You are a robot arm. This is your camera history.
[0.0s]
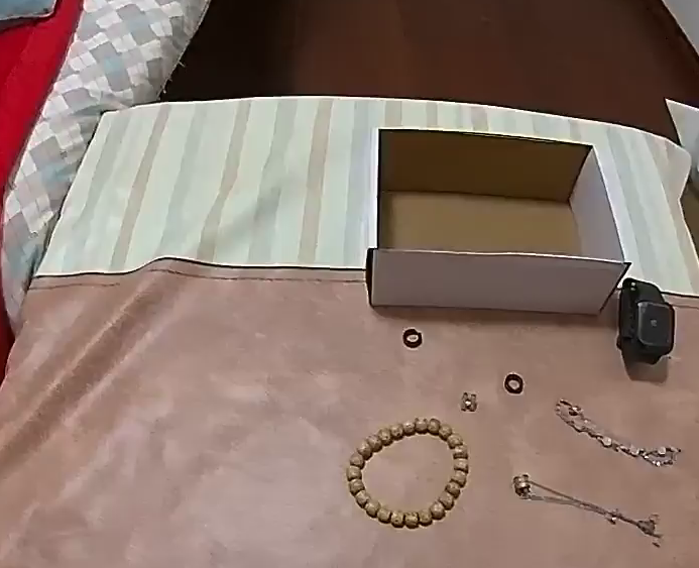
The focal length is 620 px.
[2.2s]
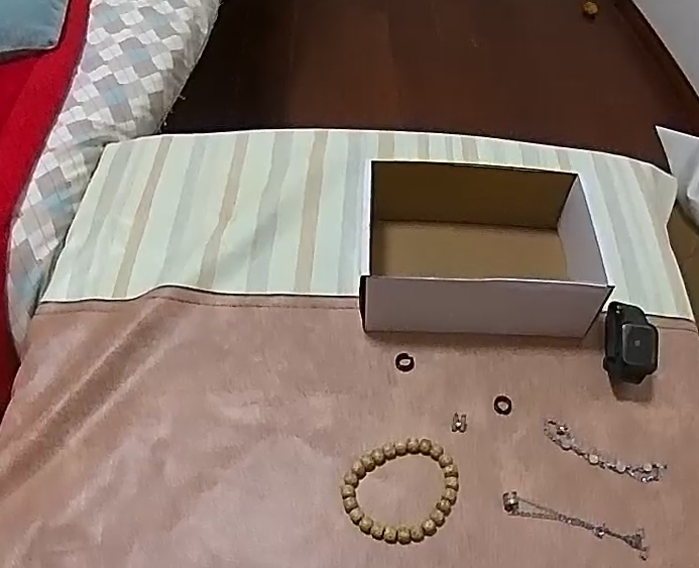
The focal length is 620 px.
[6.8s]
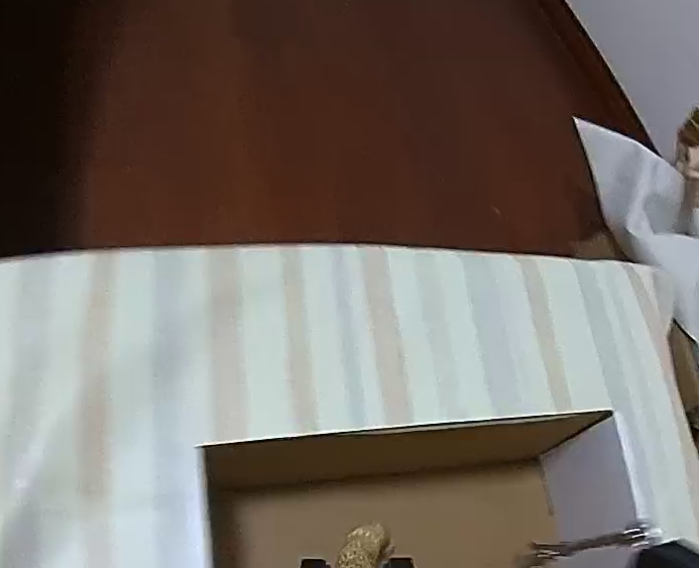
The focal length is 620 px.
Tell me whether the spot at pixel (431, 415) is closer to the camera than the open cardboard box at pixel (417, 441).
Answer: No.
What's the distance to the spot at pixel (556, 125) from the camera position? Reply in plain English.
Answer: 1162 mm.
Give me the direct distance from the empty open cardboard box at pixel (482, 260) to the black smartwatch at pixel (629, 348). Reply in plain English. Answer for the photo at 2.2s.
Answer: 149 mm
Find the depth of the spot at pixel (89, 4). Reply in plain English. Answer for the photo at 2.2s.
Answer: About 760 mm from the camera.
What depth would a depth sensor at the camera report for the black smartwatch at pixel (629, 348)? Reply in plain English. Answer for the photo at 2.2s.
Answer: Estimated at 417 mm.
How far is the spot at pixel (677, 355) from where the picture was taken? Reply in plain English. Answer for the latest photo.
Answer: Looks like 681 mm.
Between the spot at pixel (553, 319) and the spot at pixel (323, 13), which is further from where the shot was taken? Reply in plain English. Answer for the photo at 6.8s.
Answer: The spot at pixel (323, 13) is further.
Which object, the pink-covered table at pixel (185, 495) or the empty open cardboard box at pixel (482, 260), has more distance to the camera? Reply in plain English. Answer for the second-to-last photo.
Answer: The more distant is the empty open cardboard box.
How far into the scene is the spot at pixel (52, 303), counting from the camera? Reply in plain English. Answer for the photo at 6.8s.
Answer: It's 295 mm away.
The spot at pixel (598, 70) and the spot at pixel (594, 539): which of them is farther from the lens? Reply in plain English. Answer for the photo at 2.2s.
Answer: Farther: the spot at pixel (598, 70)
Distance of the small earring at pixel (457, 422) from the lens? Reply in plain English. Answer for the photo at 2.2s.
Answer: About 427 mm.
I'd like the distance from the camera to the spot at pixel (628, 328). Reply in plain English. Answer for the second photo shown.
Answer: It's 422 mm away.
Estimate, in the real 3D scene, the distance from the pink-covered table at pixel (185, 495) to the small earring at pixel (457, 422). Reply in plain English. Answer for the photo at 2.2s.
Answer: The distance is about 199 mm.
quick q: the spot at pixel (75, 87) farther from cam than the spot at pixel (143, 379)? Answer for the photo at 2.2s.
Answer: Yes.
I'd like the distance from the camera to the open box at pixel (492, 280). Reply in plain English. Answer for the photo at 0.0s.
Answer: It's 425 mm away.
